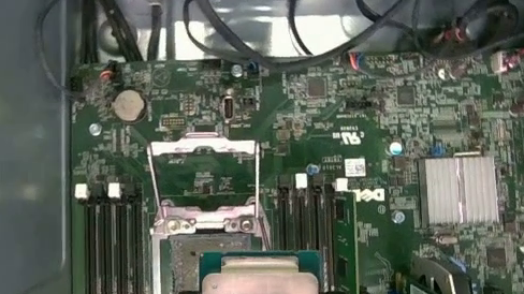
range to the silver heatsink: 263 mm.
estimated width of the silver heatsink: 46 mm.
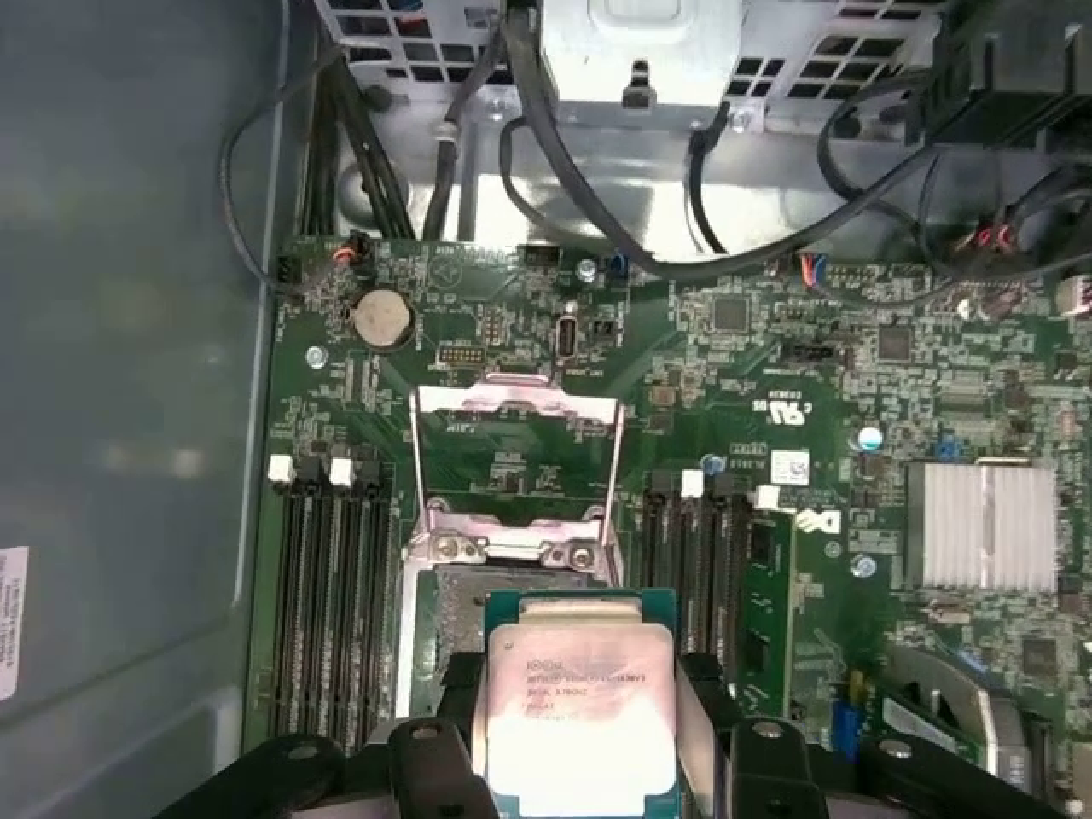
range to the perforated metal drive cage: 223 mm.
